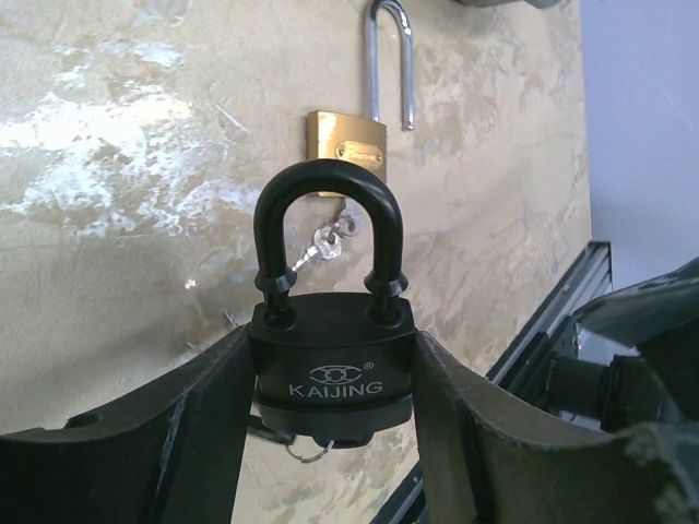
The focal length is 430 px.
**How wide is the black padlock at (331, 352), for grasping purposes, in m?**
0.05 m.

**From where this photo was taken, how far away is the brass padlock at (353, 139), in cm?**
24 cm.

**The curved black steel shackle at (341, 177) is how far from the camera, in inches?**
4 in.

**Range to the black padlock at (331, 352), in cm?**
13 cm.

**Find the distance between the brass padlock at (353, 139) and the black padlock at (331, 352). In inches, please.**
6 in.

